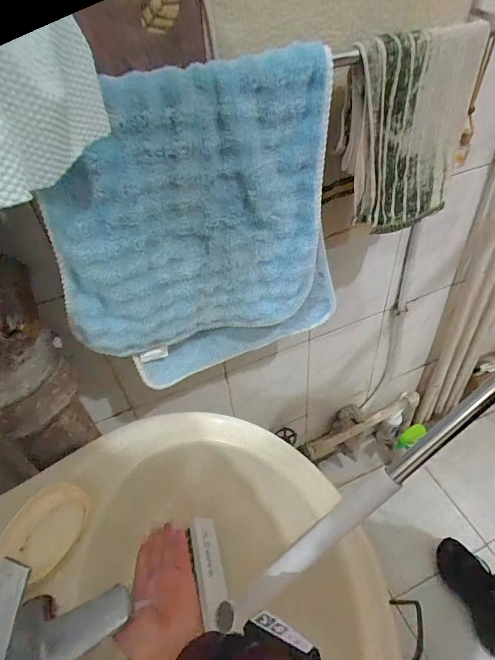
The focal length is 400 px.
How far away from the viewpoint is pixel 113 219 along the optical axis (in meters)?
0.386

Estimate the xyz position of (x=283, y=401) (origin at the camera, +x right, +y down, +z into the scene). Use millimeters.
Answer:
(91, 182, 1005)

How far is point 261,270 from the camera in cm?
51.6

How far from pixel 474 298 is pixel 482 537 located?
25.69 inches

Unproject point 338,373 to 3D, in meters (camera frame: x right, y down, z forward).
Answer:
(0.233, 0.111, 1.015)

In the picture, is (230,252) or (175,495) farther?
(175,495)

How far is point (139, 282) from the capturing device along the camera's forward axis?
0.442 m

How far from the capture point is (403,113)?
1.459 ft

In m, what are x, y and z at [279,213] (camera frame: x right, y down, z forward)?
(0.039, -0.138, 0.473)

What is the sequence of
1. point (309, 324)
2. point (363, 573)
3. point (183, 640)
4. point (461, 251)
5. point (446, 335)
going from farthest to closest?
point (446, 335)
point (461, 251)
point (309, 324)
point (363, 573)
point (183, 640)

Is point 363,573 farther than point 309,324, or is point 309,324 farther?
point 309,324

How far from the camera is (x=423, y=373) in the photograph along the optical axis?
1140mm

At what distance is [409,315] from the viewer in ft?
3.131

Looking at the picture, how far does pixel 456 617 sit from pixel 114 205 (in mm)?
1205

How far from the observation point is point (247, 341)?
0.627 m

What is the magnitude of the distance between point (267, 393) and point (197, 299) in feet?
1.645

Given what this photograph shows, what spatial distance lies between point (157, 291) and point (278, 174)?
0.627 feet

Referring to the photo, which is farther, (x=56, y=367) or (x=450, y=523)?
(x=450, y=523)

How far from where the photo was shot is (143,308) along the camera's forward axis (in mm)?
464

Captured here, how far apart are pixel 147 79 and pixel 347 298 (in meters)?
0.585

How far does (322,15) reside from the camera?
41.4 centimetres

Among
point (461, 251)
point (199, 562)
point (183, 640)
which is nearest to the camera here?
point (183, 640)

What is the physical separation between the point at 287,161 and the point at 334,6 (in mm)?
163
